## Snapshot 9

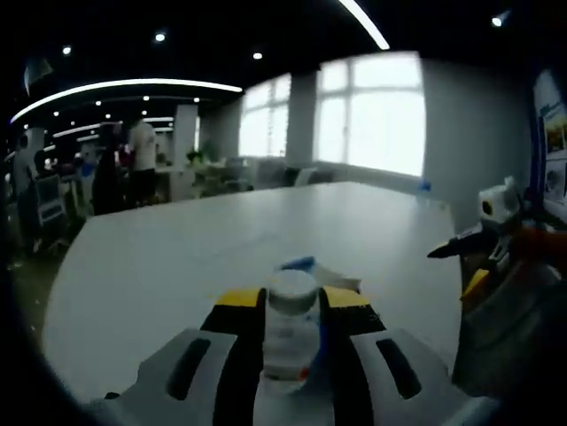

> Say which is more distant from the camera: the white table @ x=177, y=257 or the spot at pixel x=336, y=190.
The spot at pixel x=336, y=190
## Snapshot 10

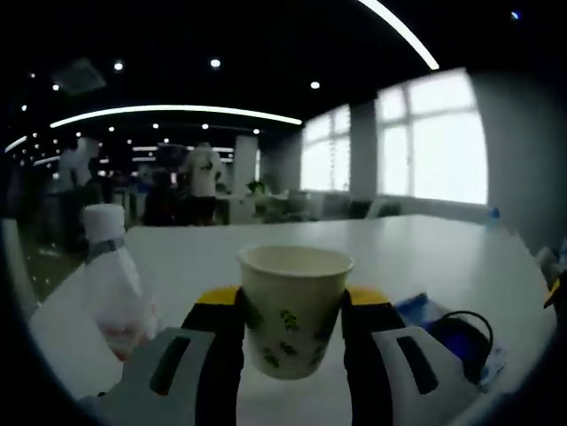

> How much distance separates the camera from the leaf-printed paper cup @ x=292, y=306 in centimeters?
8 cm
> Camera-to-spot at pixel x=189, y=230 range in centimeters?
72 cm
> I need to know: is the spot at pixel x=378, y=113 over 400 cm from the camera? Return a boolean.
False
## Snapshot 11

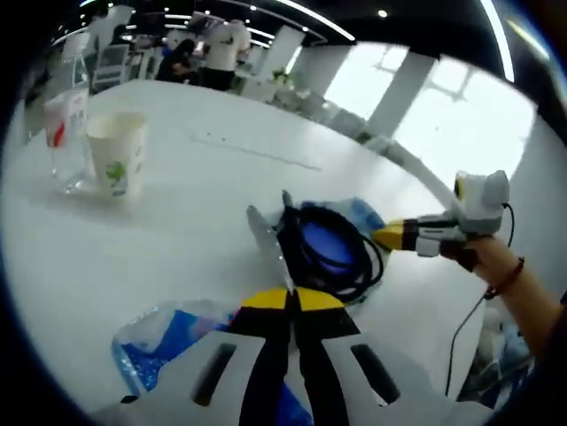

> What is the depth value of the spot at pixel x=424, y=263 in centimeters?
33 cm
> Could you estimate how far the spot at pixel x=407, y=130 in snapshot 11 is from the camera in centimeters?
210 cm
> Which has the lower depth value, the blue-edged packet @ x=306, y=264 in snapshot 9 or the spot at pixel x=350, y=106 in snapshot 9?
The blue-edged packet @ x=306, y=264 in snapshot 9
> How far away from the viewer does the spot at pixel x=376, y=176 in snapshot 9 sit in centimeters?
226 cm
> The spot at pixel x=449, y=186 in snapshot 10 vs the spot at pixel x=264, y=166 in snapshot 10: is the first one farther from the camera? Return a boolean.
False
